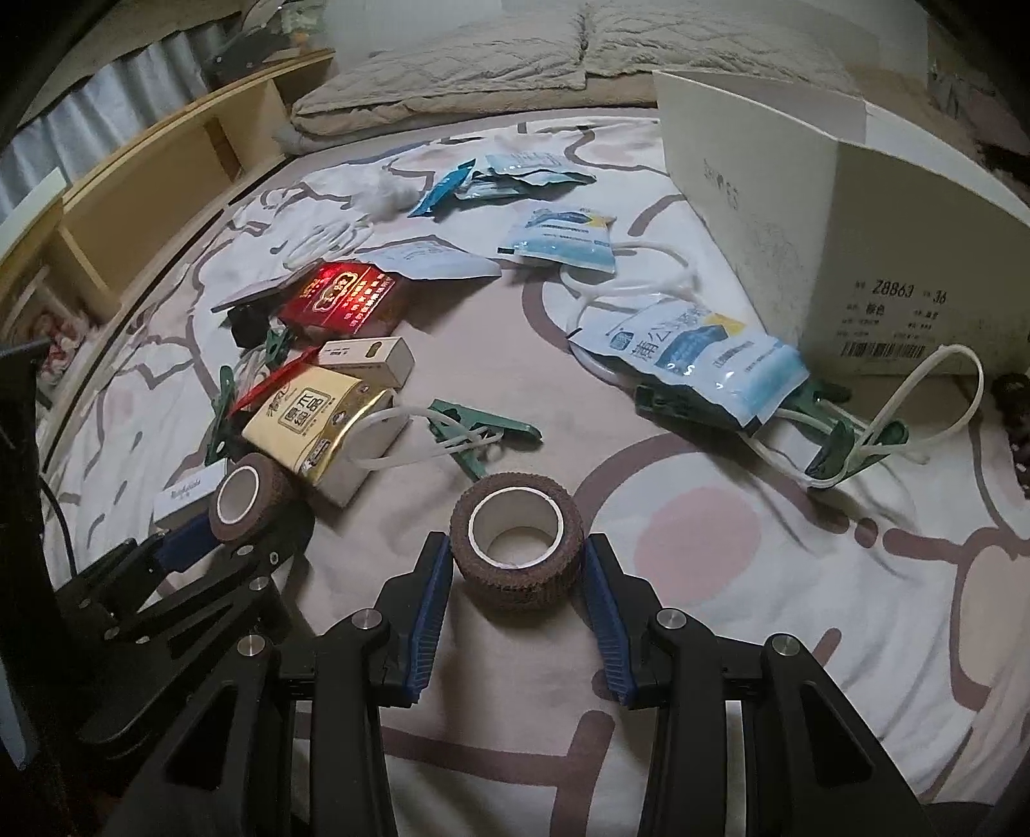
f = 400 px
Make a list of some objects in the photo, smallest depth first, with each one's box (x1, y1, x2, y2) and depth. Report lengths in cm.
1. green plastic clip: [782, 378, 909, 479], 10.4 cm
2. blue white packet: [569, 299, 809, 428], 13.4 cm
3. green plastic clip: [634, 384, 760, 433], 15.2 cm
4. white cable: [341, 406, 503, 471], 16.1 cm
5. green plastic clip: [429, 399, 543, 481], 16.3 cm
6. small white box: [318, 337, 415, 390], 17.9 cm
7. green plastic clip: [205, 365, 236, 466], 18.4 cm
8. white cable: [560, 241, 697, 391], 20.0 cm
9. blue white packet: [498, 204, 616, 274], 21.4 cm
10. red packet: [278, 262, 407, 342], 21.4 cm
11. green plastic clip: [265, 328, 294, 371], 23.3 cm
12. white cable: [283, 220, 373, 271], 34.1 cm

